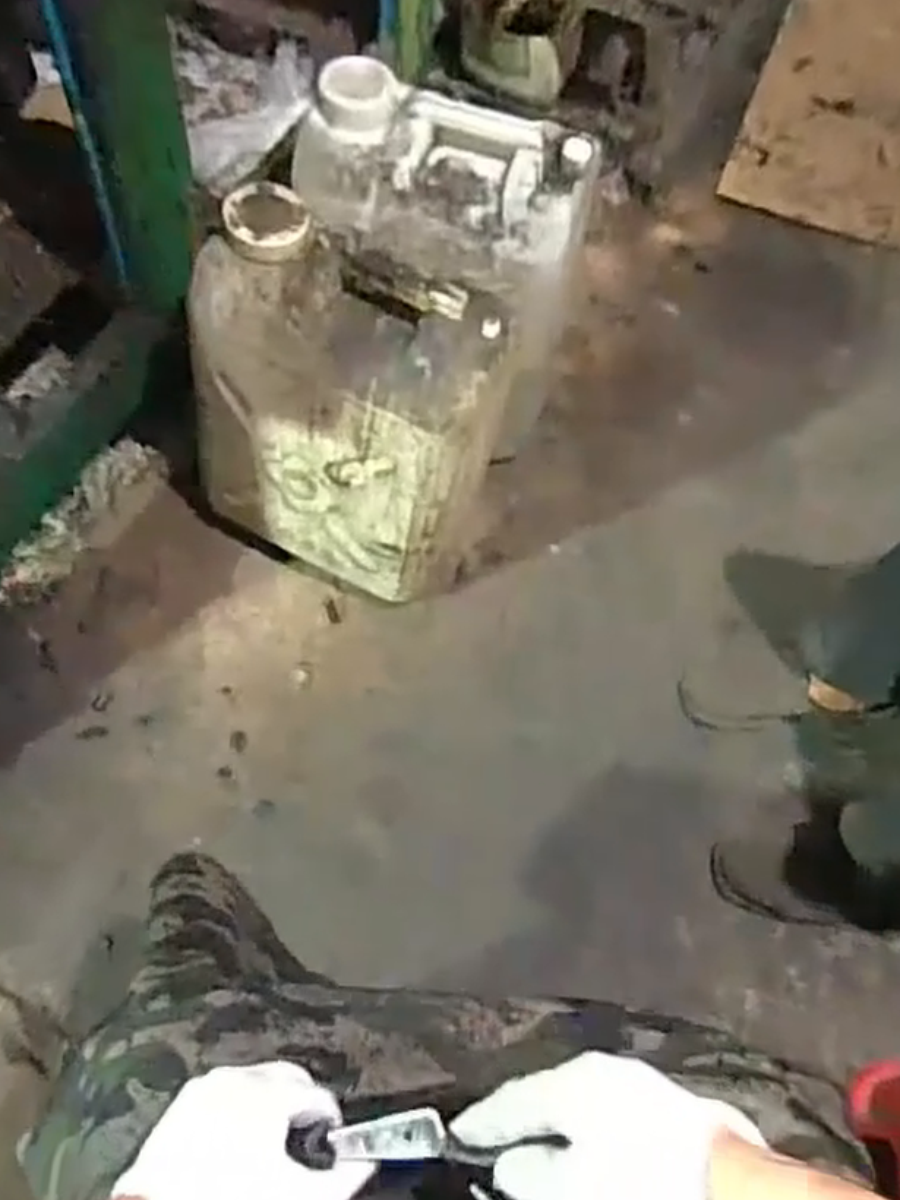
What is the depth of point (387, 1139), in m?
0.531
